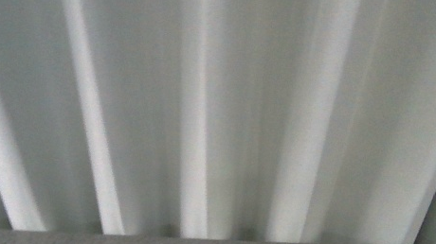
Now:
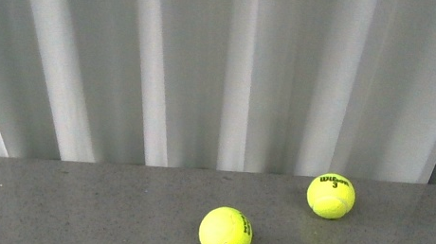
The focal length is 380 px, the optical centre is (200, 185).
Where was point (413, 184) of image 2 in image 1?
out of view
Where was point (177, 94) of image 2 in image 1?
[127, 165]
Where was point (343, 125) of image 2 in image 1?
[314, 193]
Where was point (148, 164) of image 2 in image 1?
[105, 231]
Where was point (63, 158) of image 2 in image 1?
[13, 227]
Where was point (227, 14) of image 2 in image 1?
[176, 83]
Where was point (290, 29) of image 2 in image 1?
[248, 97]
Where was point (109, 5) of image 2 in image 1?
[44, 74]
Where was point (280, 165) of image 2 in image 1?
[248, 230]
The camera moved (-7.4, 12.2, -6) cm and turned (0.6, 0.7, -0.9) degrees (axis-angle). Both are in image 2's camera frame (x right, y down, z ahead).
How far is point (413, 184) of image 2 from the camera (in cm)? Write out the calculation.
Same point in image 1: out of view, so can't triangulate
Depth by eye ~ 69.6 cm
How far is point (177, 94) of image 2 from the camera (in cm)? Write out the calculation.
Same point in image 1: (127, 165)
Lens distortion: small
With the camera's turn undone = (127, 165) rotated by (-0.6, -0.7, 0.9) degrees = (123, 168)
Parallax in y = 168 - 94 = 74 px
Pixels from centre = 168 - 185 = -17 px
Depth = (focal length * move down - pixels from centre * move ahead) / parallax = (380 * 12.2 - (-17) * (-6)) / 74 = (4636 - 102) / 74 = 4534 / 74 = 61.3 cm
